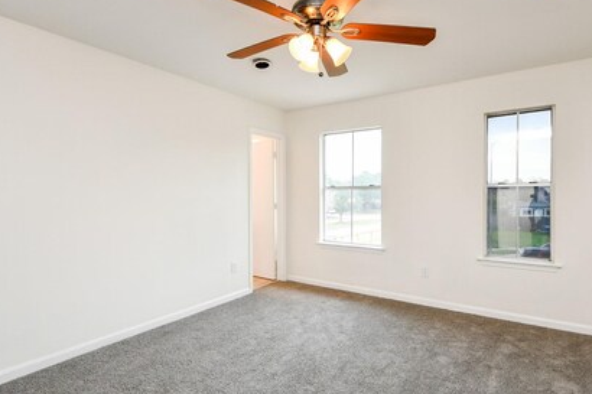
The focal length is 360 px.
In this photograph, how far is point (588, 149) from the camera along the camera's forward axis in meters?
3.17

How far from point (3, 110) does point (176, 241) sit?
5.94 feet

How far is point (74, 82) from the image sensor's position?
302cm

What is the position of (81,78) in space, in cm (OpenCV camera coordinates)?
(-176, -98, 306)

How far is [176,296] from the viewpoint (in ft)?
12.6

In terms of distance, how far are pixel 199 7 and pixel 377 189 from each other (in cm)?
295

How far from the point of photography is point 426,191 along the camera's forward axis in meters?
4.08

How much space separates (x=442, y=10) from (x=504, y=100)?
170 cm

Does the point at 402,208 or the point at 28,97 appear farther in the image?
the point at 402,208

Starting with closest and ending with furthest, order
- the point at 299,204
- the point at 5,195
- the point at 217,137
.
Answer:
the point at 5,195 < the point at 217,137 < the point at 299,204

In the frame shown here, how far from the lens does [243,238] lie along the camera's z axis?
461 cm

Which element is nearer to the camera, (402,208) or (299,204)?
(402,208)

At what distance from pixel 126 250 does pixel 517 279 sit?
3834 millimetres

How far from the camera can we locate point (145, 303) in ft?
11.6

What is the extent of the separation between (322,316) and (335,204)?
1.68 metres

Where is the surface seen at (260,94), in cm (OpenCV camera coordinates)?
(-41, -126, 443)

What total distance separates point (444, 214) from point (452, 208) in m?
0.12

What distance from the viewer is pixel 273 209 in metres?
5.37

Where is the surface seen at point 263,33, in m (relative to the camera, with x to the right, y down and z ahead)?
(-0.23, -1.24, 2.73)

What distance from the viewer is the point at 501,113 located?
364cm

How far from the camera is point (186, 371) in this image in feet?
8.91

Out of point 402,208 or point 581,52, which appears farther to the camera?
point 402,208

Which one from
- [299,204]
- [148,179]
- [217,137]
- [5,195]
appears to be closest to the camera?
[5,195]
